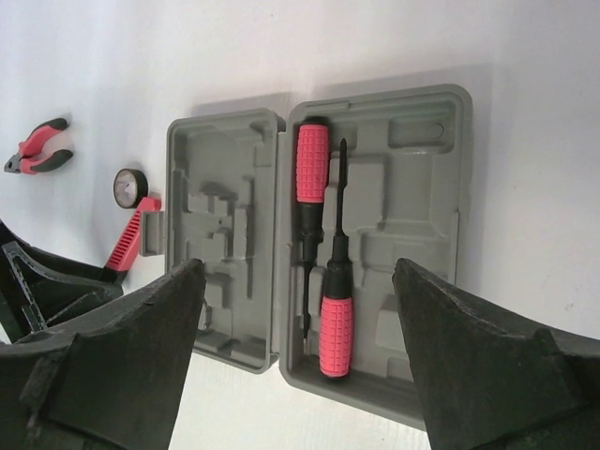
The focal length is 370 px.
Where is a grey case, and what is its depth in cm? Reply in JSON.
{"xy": [228, 216], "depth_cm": 30.8}
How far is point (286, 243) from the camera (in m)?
0.27
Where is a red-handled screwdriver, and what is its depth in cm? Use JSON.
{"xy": [336, 319], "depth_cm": 24.2}
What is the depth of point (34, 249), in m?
0.36
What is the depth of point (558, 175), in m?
0.20
